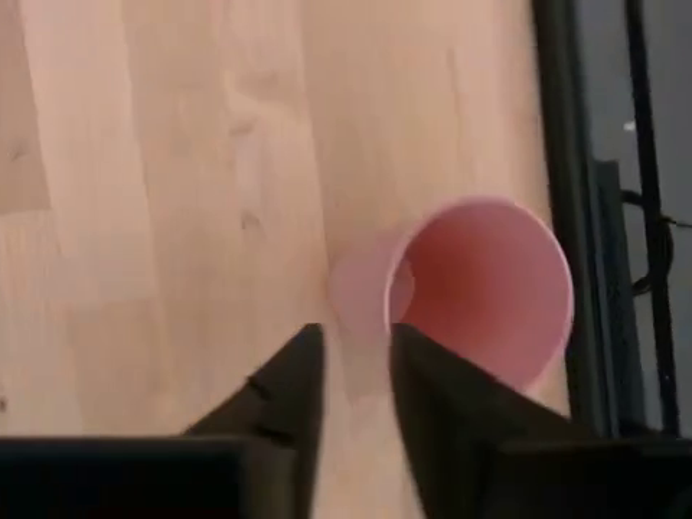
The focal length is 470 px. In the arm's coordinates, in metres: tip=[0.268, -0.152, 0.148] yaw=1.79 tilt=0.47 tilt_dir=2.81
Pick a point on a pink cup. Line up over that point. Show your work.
Pink cup: pixel (414, 286)
Going straight down, the gripper lands at: (258, 306)
Error right in the image ≈ 0.089 m
Error up in the image ≈ 0.011 m
Image right, in the arm's axes = (cos(yaw), sin(yaw)) = (cos(1.79), sin(1.79)) = (-0.217, 0.976)
Image up, in the arm's axes = (-sin(yaw), cos(yaw)) = (-0.976, -0.217)
Move = error right × image right + error up × image up = 0.089 × (-0.217, 0.976) + 0.011 × (-0.976, -0.217) = (-0.030, 0.084) m
New position = tip + move = (0.268, -0.152) + (-0.030, 0.084) = (0.238, -0.068) m
Distance to move = √((-0.030)² + 0.084²) = 0.089 m
Lined up to begin with (within 0.02 m)? 0.089 ≥ 0.02, so no
